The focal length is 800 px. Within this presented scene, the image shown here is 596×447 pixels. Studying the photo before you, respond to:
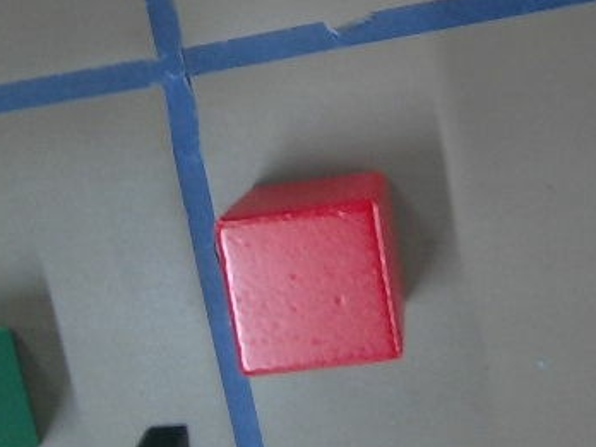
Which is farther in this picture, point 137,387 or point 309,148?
point 137,387

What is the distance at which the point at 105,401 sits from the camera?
308 mm

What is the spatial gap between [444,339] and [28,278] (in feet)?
0.50

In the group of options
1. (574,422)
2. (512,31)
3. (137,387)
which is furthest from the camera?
(137,387)

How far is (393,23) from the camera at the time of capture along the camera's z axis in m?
0.26

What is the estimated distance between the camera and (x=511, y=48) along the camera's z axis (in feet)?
0.84

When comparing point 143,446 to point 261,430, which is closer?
point 143,446

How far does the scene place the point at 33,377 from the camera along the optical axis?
1.016 feet

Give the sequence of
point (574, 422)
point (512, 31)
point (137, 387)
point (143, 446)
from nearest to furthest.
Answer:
point (143, 446), point (512, 31), point (574, 422), point (137, 387)

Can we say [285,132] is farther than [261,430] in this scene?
No

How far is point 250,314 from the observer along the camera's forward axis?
0.24 m

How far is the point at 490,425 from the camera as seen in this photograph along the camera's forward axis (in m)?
0.29

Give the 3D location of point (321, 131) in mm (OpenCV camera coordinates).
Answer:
(8, -32, 272)

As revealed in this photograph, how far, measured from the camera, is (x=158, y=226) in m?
0.29

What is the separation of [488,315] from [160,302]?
0.12m

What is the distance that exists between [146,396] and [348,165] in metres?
0.11

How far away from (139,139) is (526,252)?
5.51 inches

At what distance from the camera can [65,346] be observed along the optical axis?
0.30 meters

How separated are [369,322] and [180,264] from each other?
0.281 feet

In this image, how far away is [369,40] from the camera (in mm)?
263

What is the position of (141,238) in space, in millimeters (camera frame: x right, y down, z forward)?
(-55, 5, 291)

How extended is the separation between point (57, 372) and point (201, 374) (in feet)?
0.18

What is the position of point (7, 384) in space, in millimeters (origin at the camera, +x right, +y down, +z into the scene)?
(-102, 57, 299)
